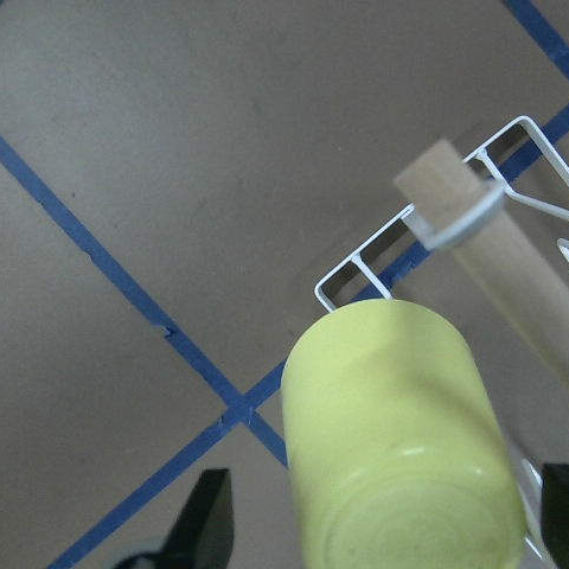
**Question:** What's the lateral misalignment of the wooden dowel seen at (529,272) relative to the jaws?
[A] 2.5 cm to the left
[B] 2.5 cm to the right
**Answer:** B

